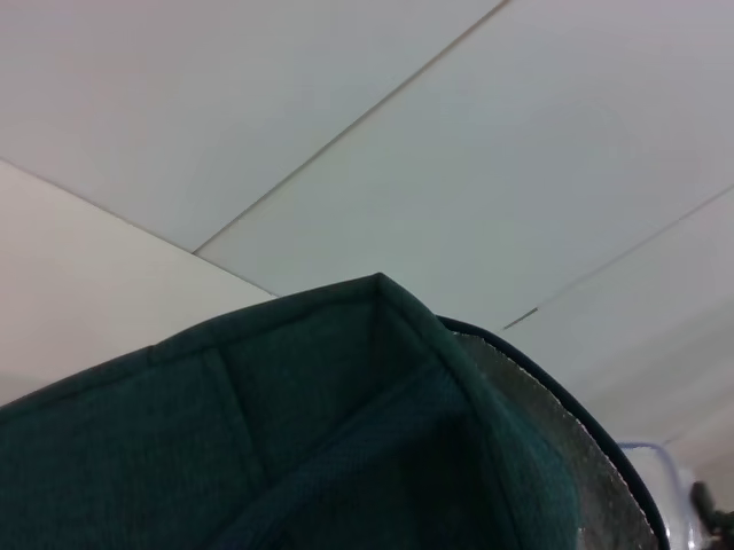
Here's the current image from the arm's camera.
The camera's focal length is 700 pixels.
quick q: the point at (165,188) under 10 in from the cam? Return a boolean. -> False
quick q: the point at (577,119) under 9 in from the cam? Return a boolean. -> False
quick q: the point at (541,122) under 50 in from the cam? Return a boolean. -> True
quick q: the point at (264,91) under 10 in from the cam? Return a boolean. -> False
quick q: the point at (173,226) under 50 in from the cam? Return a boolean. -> True
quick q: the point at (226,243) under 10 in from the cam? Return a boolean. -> False
